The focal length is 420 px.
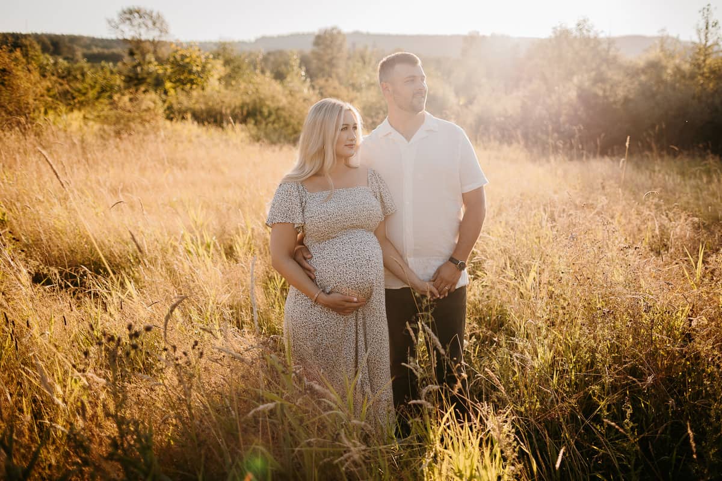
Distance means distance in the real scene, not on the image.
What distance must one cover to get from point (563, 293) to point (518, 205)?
225 centimetres

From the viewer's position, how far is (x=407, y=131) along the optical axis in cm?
275

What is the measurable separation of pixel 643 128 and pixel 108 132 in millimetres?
15640

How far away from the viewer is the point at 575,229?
3.82 m

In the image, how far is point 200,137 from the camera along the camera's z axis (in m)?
11.9

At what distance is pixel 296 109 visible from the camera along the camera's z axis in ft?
57.8

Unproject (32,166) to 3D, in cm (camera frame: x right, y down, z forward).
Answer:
(-444, -100, 568)

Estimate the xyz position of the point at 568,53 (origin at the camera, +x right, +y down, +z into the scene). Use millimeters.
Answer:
(11324, -10177, 22891)

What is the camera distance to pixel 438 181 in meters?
2.71

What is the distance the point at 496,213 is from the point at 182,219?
4.08m

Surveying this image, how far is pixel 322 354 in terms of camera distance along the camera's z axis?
2.51 m

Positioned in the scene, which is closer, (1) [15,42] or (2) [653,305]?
(2) [653,305]

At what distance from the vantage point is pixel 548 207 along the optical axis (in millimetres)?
4887

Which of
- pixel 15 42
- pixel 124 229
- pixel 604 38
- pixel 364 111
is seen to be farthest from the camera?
pixel 604 38

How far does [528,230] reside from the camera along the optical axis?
4504 mm

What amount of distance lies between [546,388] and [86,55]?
5941 centimetres

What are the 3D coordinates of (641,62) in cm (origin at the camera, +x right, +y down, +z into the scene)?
(1451, -924, 2177)

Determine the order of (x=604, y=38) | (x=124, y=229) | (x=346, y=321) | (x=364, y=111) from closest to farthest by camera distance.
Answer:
(x=346, y=321)
(x=124, y=229)
(x=364, y=111)
(x=604, y=38)

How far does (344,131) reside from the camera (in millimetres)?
2549

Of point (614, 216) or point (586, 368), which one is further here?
point (614, 216)

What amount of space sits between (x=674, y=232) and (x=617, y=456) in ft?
10.0

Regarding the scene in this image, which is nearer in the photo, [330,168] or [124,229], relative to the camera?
[330,168]

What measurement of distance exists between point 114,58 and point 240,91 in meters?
41.3
